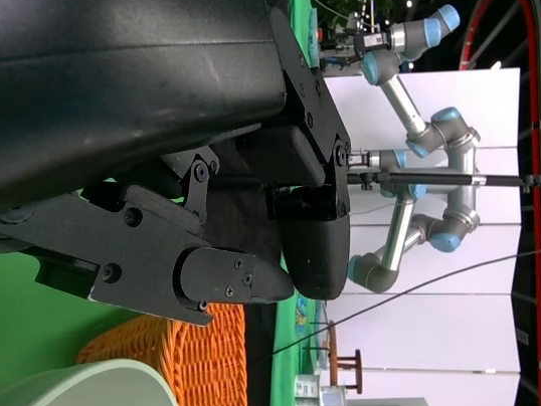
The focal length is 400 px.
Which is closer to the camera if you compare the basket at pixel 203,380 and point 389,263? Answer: the basket at pixel 203,380
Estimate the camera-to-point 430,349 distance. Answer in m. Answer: 2.02 m
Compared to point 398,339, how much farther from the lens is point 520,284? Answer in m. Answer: 2.50 m
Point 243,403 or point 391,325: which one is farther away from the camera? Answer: point 391,325
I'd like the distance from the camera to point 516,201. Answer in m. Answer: 1.91 m
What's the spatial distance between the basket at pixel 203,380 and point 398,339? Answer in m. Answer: 1.92 m
